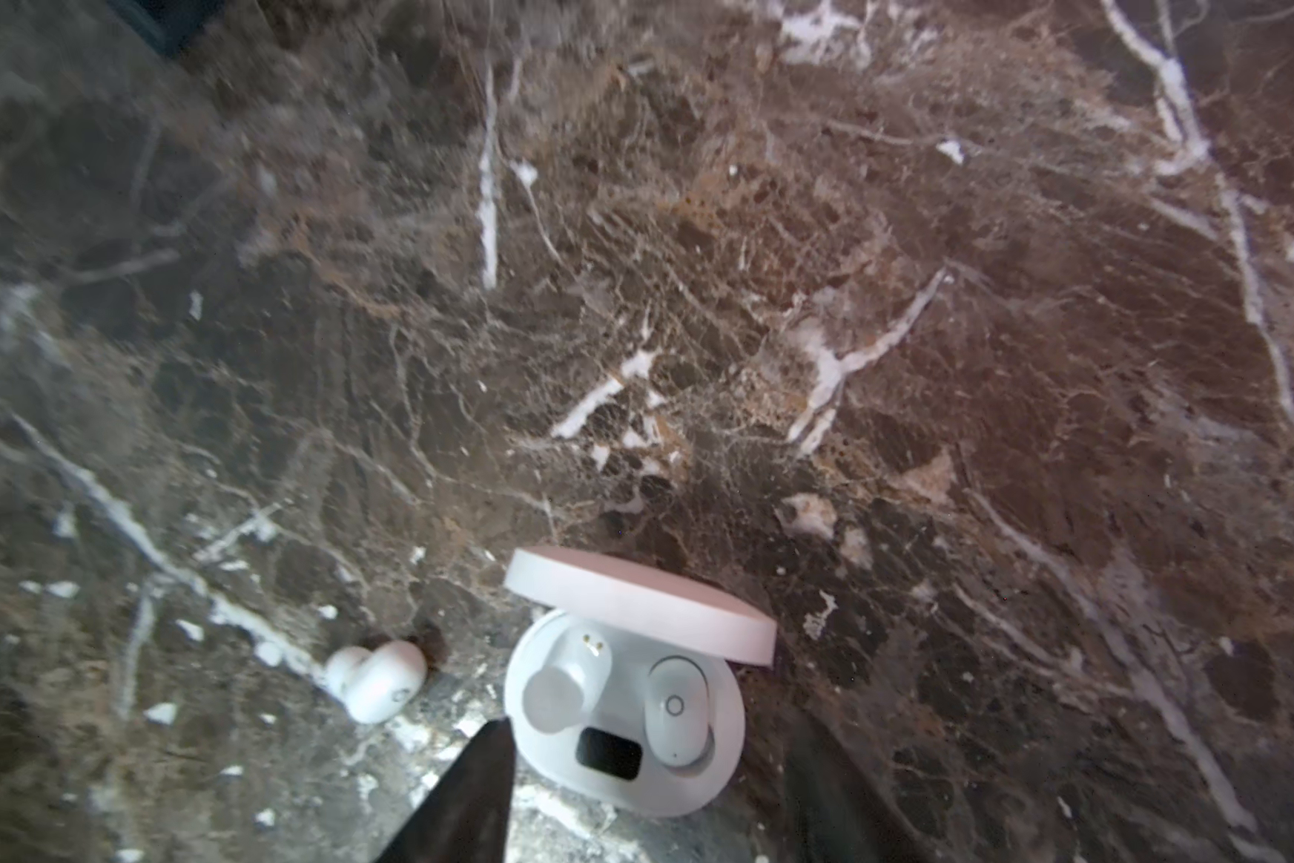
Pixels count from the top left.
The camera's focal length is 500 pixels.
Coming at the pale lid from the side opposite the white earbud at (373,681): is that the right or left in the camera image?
right
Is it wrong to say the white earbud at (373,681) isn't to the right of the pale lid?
no
